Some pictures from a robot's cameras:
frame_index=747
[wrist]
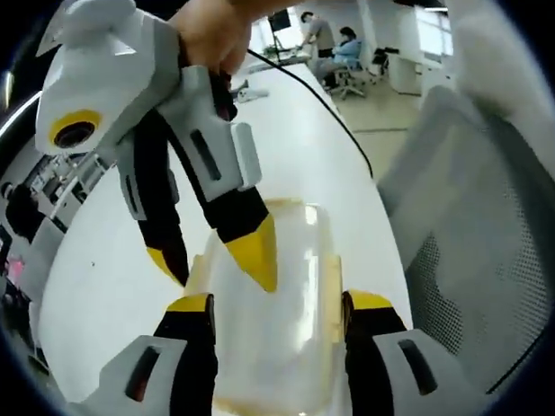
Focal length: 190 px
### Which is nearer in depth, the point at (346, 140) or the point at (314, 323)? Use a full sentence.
Between the point at (346, 140) and the point at (314, 323), the one that comes first in depth is the point at (314, 323).

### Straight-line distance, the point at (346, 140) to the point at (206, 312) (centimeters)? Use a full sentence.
The 3D distance between the point at (346, 140) and the point at (206, 312) comes to 37.6 cm.

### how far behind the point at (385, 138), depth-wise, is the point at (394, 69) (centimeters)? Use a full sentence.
The point at (394, 69) is more remote from the camera than the point at (385, 138) by 50.4 cm.

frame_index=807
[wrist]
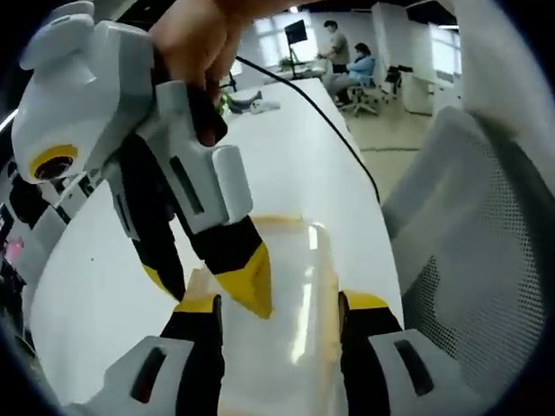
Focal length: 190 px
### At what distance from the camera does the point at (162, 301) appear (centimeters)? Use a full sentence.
From where the picture was taken, the point at (162, 301) is about 20.2 cm away.

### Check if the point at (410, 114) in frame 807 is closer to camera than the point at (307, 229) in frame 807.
No

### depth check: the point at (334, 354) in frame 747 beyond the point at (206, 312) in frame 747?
Yes

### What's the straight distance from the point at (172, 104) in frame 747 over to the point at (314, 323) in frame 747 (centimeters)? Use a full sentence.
The point at (172, 104) in frame 747 and the point at (314, 323) in frame 747 are 20.2 cm apart.

